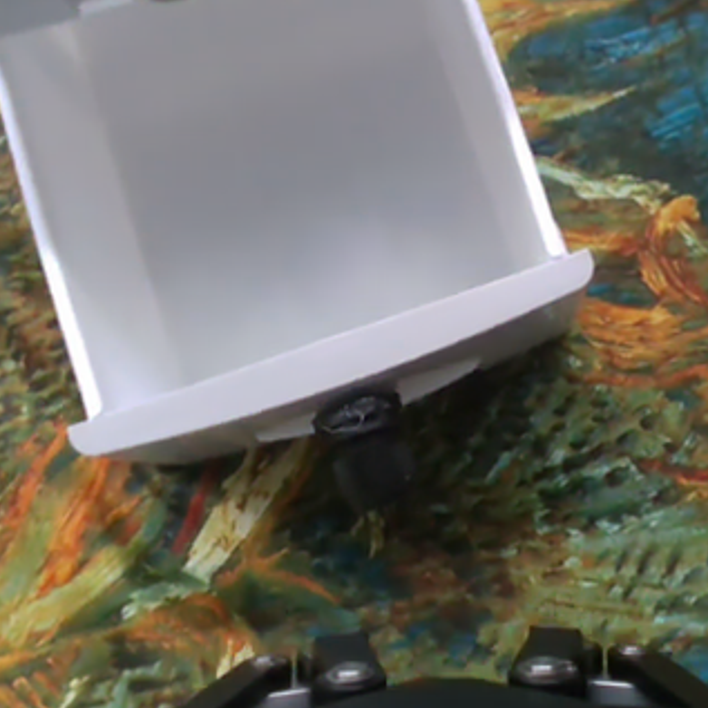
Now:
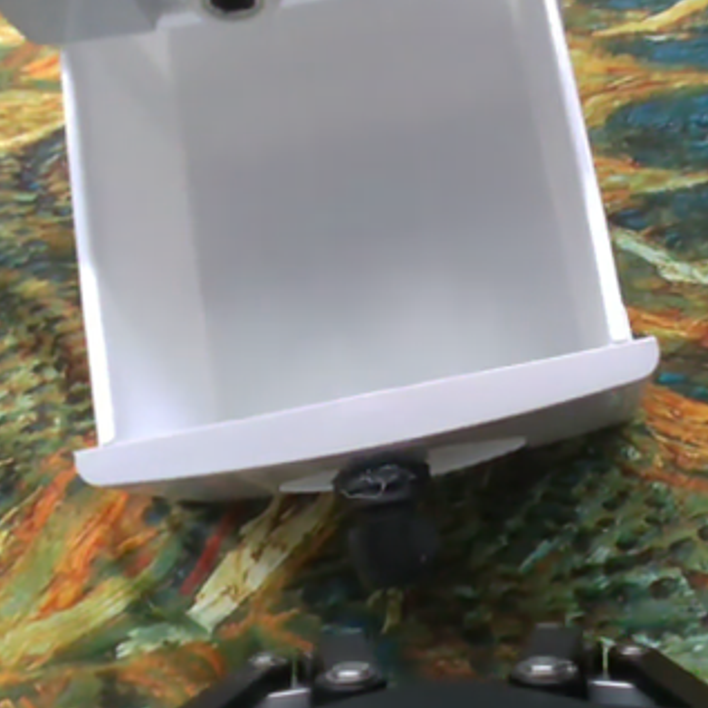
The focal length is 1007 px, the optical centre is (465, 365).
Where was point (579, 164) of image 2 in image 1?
[500, 101]
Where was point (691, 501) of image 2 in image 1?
[630, 396]
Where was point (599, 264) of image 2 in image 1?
[529, 188]
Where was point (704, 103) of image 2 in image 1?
[596, 28]
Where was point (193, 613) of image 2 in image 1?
[188, 568]
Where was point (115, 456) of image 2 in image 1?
[104, 426]
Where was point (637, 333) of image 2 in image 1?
[570, 248]
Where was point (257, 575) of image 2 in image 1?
[245, 523]
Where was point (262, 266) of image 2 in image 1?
[201, 234]
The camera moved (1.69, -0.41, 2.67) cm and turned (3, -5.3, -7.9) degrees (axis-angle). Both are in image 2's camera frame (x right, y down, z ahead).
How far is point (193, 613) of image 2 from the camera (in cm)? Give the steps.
Same point in image 1: (188, 568)
Lens distortion: small
Corrected for the turn = (188, 568) rotated by (-3, 5.3, 7.9) degrees = (255, 585)
Disparity in x = 255 - 193 = 62 px
Pixels from centre = 255 - 465 = -210 px
Depth = (focal length · move right - pixels from centre · move ahead) / disparity = (1007 · 1.69 - (-210) · 2.67) / 62 = (1701.83 - (-560.7)) / 62 = 2262.53 / 62 = 36.5 cm
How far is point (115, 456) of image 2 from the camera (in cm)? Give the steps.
Same point in image 1: (104, 426)
Lens distortion: small
Corrected for the turn = (104, 426) rotated by (-3, 5.3, 7.9) degrees = (196, 434)
Disparity in x = 196 - 115 = 81 px
Pixels from centre = 196 - 465 = -269 px
Depth = (focal length · move right - pixels from centre · move ahead) / disparity = (1007 · 1.69 - (-269) · 2.67) / 81 = (1701.83 - (-718.23)) / 81 = 2420.06 / 81 = 29.9 cm
